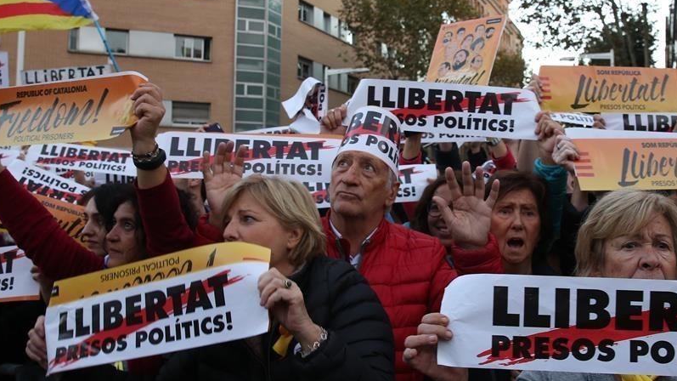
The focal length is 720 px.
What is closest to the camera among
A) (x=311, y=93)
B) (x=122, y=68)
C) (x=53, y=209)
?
(x=53, y=209)

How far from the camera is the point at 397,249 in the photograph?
10.2 feet

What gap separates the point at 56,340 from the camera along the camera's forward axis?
2692mm

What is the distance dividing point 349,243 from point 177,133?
179cm

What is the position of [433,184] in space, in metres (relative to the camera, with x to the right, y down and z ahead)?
(0.56, -0.04, 4.20)

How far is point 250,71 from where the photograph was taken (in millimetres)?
30981

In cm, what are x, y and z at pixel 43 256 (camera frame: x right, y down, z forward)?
(-131, 30, 336)

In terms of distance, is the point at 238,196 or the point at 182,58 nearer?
the point at 238,196

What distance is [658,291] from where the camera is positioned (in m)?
2.15

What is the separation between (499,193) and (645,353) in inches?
67.5

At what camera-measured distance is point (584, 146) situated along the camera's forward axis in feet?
13.5

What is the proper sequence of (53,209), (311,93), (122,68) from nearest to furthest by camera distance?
(53,209), (311,93), (122,68)

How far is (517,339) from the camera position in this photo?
2.16 meters

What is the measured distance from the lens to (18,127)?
11.7 ft

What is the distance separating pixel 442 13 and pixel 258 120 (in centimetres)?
895

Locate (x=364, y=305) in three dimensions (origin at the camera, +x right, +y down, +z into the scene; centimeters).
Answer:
(9, 40, 253)

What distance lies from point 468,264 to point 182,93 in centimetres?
2835

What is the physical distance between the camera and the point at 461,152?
23.3 ft

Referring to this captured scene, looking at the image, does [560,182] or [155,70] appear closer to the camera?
[560,182]

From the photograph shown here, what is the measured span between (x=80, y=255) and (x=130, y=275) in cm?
89

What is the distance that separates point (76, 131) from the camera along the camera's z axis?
3.45 meters

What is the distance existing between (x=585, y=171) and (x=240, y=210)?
2.12 m

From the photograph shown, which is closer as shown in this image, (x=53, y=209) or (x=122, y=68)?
(x=53, y=209)
